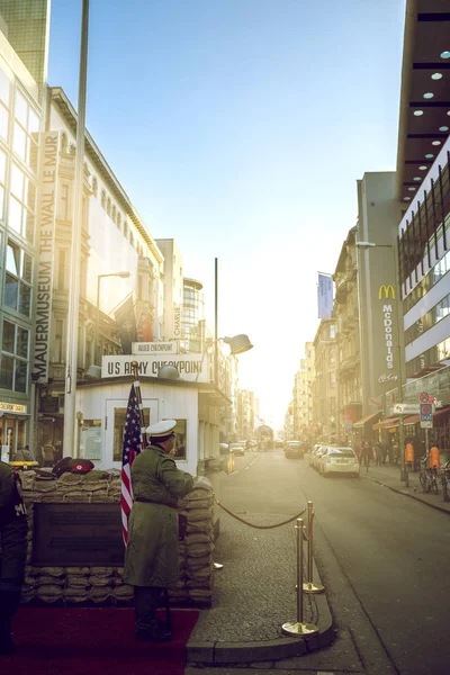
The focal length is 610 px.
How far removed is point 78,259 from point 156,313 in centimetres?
5295

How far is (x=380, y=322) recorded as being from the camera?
52.4 metres

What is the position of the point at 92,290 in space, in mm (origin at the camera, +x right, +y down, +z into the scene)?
(-9304, -3286, 43000)

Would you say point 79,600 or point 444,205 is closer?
point 79,600

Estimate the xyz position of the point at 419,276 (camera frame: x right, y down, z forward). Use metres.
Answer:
(11.92, -3.77, 37.53)

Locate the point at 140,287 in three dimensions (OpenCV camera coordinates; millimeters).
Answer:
(-8224, -4848, 59156)

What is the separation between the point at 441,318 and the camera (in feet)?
103

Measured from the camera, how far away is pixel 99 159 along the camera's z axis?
4469 centimetres

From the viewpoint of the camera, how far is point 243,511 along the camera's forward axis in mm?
15453

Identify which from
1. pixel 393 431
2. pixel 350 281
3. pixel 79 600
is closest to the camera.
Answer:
pixel 79 600

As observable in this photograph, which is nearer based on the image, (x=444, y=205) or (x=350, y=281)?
(x=444, y=205)

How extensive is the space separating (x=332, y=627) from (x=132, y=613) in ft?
6.71

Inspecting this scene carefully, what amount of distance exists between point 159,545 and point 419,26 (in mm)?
31753

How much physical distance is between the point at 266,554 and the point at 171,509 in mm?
4470

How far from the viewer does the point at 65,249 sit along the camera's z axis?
119 ft

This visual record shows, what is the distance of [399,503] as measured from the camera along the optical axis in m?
18.2

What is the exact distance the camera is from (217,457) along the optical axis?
1199 centimetres

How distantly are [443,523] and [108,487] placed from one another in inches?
388

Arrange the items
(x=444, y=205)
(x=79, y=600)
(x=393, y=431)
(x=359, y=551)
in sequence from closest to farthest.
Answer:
1. (x=79, y=600)
2. (x=359, y=551)
3. (x=444, y=205)
4. (x=393, y=431)

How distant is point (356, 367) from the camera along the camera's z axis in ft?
194

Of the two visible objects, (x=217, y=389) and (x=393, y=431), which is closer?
(x=217, y=389)

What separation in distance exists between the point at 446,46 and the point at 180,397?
2875cm

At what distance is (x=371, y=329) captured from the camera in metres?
52.3
